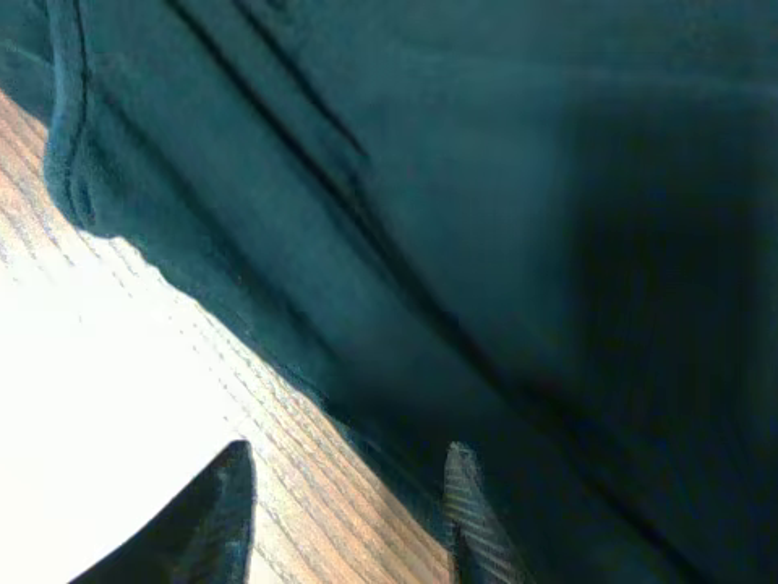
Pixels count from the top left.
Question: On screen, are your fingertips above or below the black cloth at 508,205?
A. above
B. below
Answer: B

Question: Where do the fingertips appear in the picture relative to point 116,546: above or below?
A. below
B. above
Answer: B

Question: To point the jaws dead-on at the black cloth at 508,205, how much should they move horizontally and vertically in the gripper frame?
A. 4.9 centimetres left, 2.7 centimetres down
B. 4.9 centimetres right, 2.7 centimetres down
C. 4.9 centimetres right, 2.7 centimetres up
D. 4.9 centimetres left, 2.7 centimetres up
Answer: C

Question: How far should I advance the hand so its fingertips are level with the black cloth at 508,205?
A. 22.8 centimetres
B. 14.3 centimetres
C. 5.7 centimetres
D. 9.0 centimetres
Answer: D

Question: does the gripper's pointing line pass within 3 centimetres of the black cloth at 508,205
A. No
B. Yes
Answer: A

